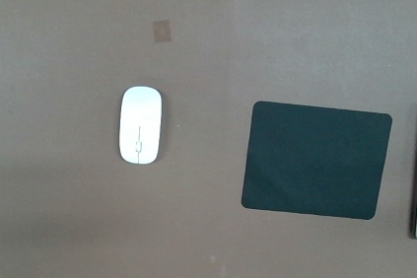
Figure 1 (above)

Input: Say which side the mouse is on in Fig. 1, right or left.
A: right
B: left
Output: B
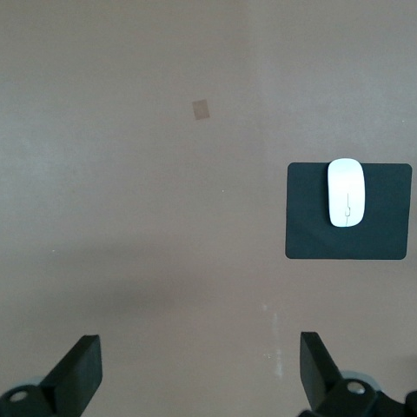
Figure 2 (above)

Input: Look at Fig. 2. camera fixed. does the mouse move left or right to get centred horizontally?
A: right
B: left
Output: B
